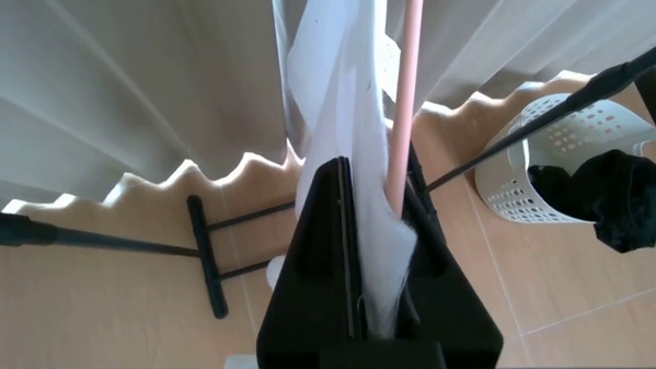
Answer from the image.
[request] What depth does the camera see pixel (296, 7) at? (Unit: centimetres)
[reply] Maybe 54.0 cm.
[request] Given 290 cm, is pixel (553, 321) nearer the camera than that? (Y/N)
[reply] Y
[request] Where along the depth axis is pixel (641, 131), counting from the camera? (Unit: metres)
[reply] 1.017 m.
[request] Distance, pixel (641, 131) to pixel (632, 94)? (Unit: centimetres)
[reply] Approximately 57.2 cm.
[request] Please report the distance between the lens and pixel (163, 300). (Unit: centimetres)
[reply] Close to 114.3 cm.
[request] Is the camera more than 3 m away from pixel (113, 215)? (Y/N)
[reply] N
